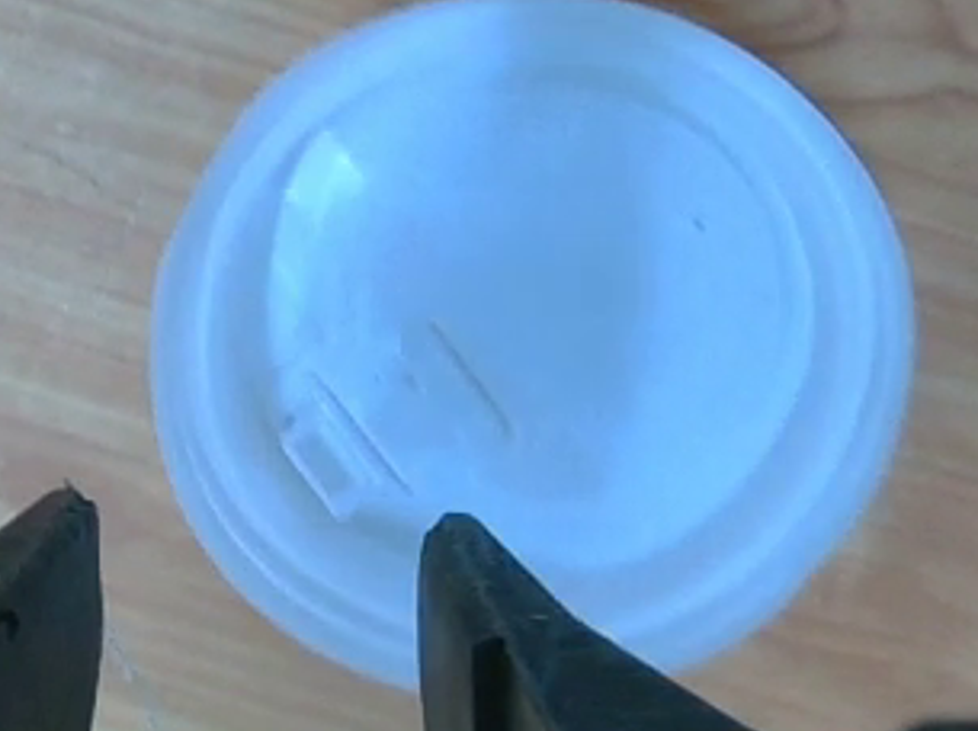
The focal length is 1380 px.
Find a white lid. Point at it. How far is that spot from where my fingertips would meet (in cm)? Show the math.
Where the fingertips would meet: at (254, 528), depth ~ 14.9 cm
White lid: at (537, 280), depth ~ 17.8 cm
Ahead = object depth - fingertip depth = 17.8 - 14.9 = 2.9 cm
Right of the fingertips ~ 3.5 cm
Down from the fingertips ~ -2.8 cm
Distance = sqrt(ahead**2 + right**2 + down**2) = sqrt(2.9**2 + 3.5**2 + (-2.8)**2) = 5.3 cm
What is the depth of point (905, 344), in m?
0.18
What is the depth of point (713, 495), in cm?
18.4
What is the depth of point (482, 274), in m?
0.18
